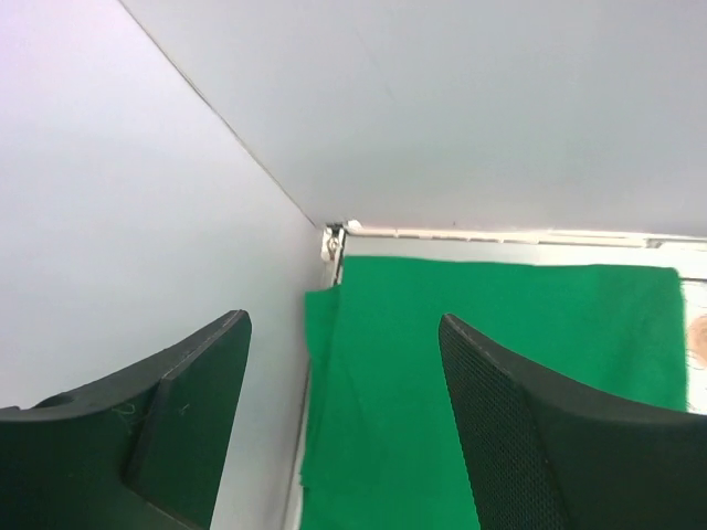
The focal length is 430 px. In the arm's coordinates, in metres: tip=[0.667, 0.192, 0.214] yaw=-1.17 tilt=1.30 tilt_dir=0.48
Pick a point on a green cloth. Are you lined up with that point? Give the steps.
Green cloth: at (383, 463)
Where the gripper would land, going straight down: (412, 388)
Gap right in the image: about -0.022 m
Gap up in the image: about -0.047 m
Image right, in the arm's axes = (cos(yaw), sin(yaw)) = (cos(-1.17), sin(-1.17)) = (0.390, -0.921)
Image up, in the arm's axes = (-sin(yaw), cos(yaw)) = (0.921, 0.390)
Move = gap right * image right + gap up * image up = -0.022 * (0.390, -0.921) + (-0.047) * (0.921, 0.390) = (-0.052, 0.002) m
Target = tip + move = (0.667, 0.192) + (-0.052, 0.002) = (0.615, 0.194) m
Length of the move = sqrt((-0.052)^2 + 0.002^2) = 0.052 m
Lined up (within 0.02 m)? 0.052 >= 0.02, so no
